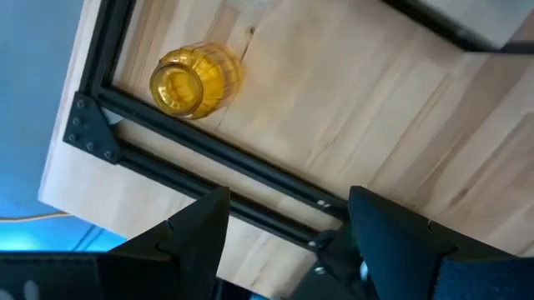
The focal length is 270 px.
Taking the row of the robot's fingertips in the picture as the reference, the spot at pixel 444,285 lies below it.
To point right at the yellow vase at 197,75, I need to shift 6.0 cm to the left and 4.2 cm up.
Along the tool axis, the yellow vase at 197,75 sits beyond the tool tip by 9.6 cm.
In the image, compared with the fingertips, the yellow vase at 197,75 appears higher.
